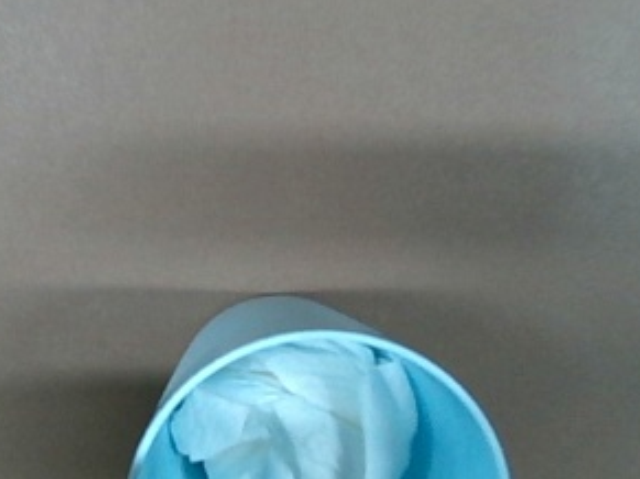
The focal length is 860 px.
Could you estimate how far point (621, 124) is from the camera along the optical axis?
260 mm

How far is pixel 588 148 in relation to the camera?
0.849 ft

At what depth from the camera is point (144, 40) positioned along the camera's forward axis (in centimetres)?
23.4

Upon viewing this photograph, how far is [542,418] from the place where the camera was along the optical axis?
0.879 ft

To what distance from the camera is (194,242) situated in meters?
0.244

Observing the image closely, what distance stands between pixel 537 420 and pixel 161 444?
0.401 ft

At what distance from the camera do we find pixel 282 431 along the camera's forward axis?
211 mm

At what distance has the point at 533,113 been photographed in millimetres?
255

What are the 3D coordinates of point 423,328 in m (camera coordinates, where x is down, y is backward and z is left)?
(0.026, -0.258, -0.029)

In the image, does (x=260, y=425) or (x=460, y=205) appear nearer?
(x=260, y=425)

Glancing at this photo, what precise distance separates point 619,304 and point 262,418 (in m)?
0.118

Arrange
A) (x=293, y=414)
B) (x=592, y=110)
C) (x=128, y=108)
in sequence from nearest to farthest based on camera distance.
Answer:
(x=293, y=414) < (x=128, y=108) < (x=592, y=110)

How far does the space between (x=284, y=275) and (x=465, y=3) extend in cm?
9.3

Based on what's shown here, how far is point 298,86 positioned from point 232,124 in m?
0.021

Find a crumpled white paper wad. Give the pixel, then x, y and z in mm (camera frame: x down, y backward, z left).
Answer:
(302, 444), at (50, -210, 5)

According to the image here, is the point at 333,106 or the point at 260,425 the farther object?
the point at 333,106

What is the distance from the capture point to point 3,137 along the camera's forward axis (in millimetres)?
231

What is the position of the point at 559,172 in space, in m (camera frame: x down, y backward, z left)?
(-0.020, -0.259, -0.068)
